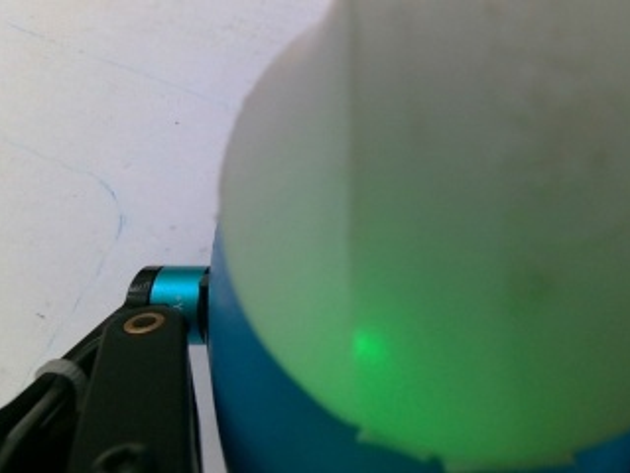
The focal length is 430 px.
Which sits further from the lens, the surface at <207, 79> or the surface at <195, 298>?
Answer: surface at <207, 79>
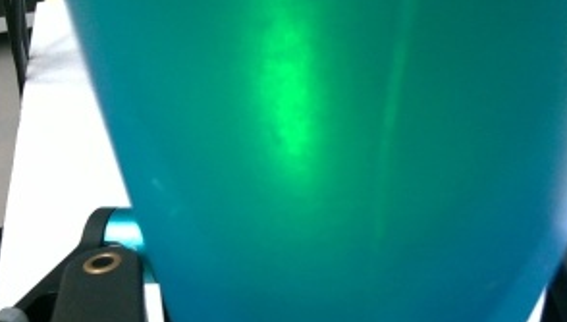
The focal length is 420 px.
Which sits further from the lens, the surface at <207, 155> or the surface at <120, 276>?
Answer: surface at <120, 276>
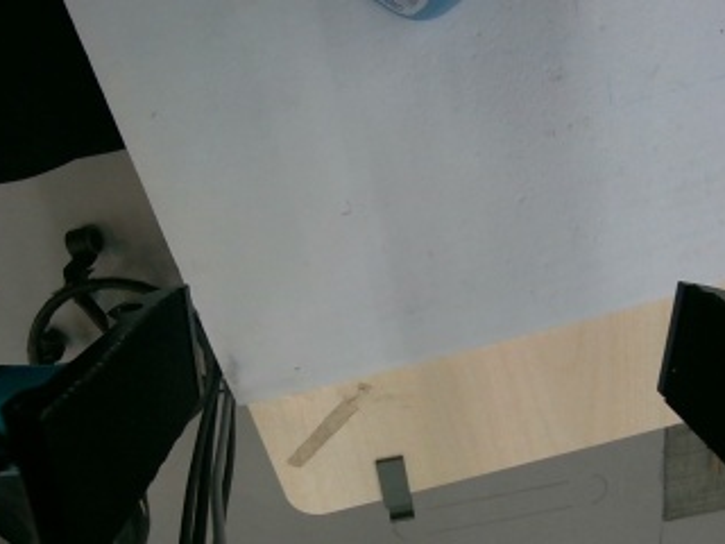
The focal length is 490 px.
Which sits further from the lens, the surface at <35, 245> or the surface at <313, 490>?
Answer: surface at <35, 245>
